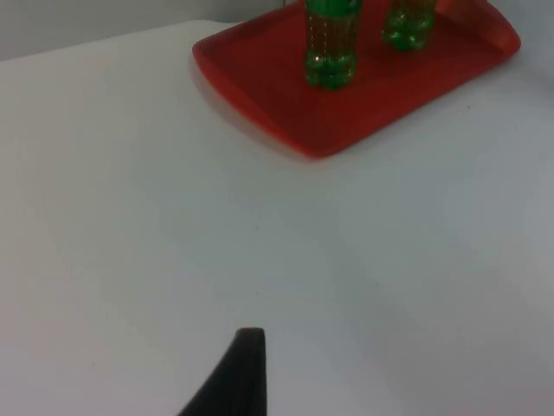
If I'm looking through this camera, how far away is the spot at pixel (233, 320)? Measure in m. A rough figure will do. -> approx. 0.44 meters
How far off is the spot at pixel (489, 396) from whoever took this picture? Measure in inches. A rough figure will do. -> approx. 16 inches
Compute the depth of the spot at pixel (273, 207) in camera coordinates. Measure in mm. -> approx. 521 millimeters
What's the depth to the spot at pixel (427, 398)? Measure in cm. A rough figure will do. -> approx. 40 centimeters
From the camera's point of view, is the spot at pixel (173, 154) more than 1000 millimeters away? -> no
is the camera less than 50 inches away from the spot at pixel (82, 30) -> yes
